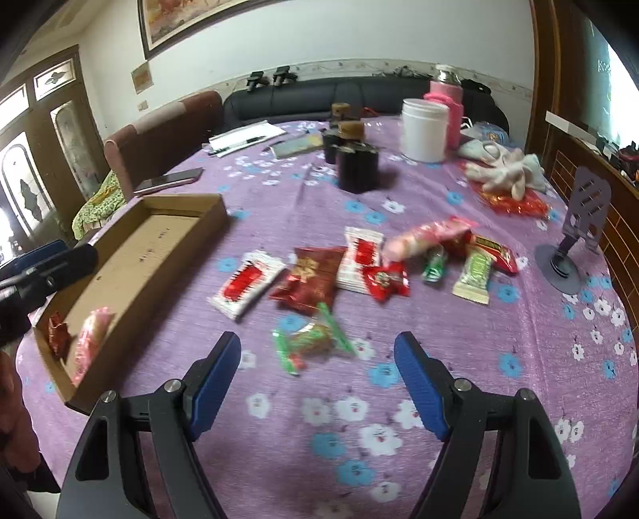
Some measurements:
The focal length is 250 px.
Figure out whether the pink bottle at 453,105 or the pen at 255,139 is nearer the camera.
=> The pink bottle is in front.
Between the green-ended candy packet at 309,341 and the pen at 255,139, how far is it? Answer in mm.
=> My estimate is 566 millimetres.
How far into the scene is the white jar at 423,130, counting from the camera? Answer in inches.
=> It's 13.1 inches away.
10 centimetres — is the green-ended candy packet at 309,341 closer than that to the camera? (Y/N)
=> N
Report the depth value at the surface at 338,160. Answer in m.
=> Its depth is about 0.298 metres.
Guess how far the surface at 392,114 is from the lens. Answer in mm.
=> Around 1146 millimetres.
